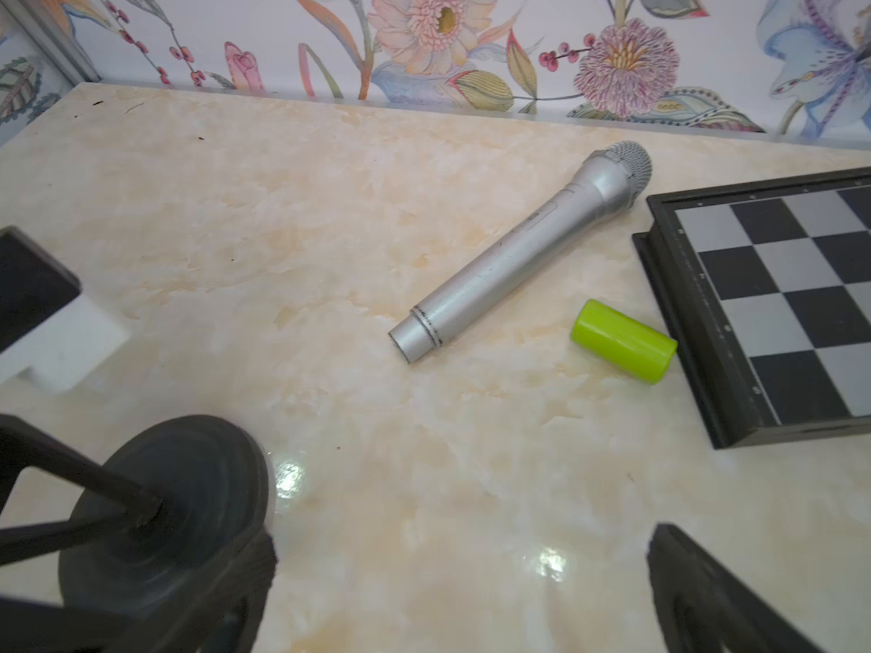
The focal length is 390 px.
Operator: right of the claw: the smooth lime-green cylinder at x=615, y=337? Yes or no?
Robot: yes
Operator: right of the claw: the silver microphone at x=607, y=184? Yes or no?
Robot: yes
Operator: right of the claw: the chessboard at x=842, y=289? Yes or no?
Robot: yes
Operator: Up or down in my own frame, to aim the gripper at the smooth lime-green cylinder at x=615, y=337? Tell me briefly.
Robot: It's down.
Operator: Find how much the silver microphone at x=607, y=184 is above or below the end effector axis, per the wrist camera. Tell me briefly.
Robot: Looks like 4.9 cm up.
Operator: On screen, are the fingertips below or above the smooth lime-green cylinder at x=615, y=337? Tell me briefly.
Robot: The fingertips appear below the smooth lime-green cylinder at x=615, y=337 in the photo.
